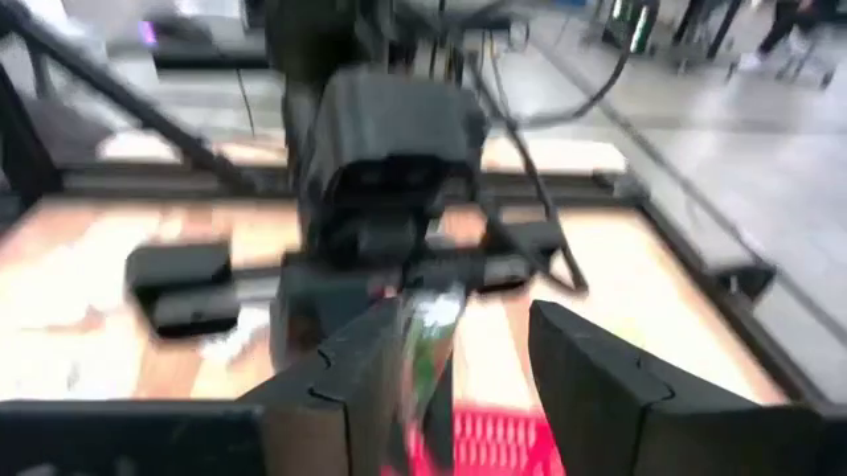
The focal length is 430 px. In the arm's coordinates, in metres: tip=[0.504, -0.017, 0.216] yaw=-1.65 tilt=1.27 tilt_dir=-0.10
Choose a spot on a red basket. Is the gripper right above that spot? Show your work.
Red basket: at (504, 444)
Going straight down, the gripper lands at: (438, 447)
Offset right in the picture: about 0.057 m
Offset up in the picture: about 0.063 m
Picture right, in the arm's axes = (cos(yaw), sin(yaw)) = (cos(-1.65), sin(-1.65)) = (-0.079, -0.997)
Picture up, in the arm's axes = (-sin(yaw), cos(yaw)) = (0.997, -0.079)
Move = offset right * picture right + offset up * picture up = 0.057 * (-0.079, -0.997) + 0.063 * (0.997, -0.079) = (0.058, -0.062) m
Goal = tip + move = (0.504, -0.017) + (0.058, -0.062) = (0.562, -0.079) m
Distance to move = sqrt(0.058^2 + (-0.062)^2) = 0.085 m
Lined up (within 0.02 m)? 0.085 >= 0.02, so no
